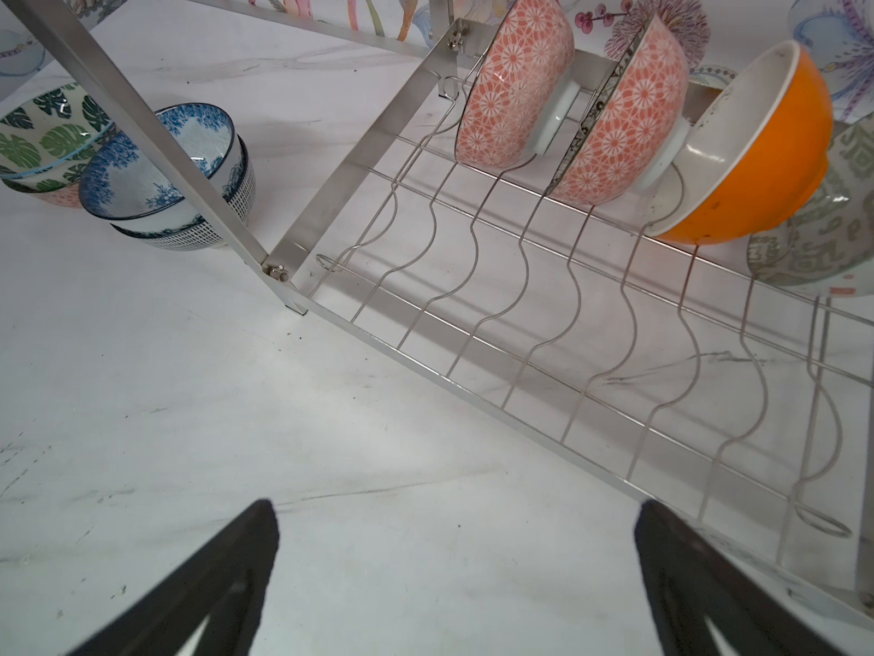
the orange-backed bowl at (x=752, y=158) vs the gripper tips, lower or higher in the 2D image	Higher.
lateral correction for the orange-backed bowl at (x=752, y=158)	Right.
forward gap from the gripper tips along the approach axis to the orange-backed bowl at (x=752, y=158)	5 inches.
